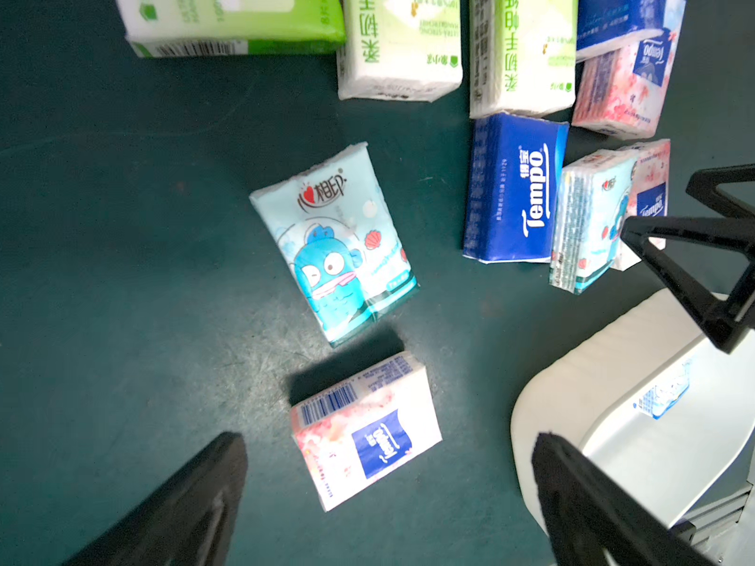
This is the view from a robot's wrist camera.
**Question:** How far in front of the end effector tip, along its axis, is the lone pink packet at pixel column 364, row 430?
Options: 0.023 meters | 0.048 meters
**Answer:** 0.048 meters

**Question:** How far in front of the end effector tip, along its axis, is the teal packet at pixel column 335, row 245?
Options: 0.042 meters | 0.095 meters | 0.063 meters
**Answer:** 0.063 meters

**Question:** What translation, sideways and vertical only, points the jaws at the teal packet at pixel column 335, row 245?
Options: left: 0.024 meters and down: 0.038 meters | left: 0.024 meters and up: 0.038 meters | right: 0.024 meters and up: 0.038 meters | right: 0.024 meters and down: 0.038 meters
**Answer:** left: 0.024 meters and up: 0.038 meters

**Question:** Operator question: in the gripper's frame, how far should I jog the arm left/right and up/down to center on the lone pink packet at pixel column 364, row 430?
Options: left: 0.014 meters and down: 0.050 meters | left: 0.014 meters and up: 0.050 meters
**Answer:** left: 0.014 meters and down: 0.050 meters

